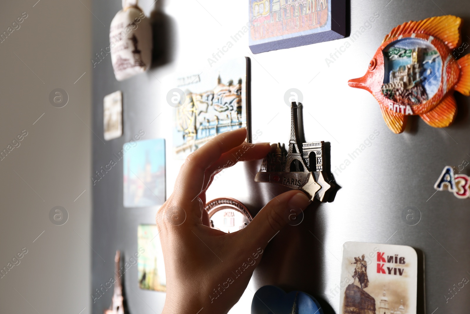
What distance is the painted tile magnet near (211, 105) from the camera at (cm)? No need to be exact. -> 35 centimetres
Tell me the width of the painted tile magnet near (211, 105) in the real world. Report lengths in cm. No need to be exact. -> 6 centimetres
